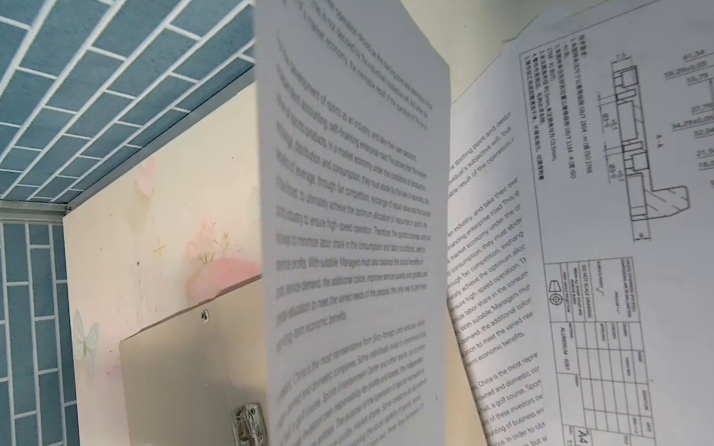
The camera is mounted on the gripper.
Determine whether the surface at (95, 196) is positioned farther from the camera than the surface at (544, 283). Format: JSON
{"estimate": true}
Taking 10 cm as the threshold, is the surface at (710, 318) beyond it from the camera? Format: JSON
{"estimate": true}
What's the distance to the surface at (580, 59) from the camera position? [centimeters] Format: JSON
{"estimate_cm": 26.3}
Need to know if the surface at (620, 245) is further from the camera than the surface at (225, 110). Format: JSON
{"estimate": false}
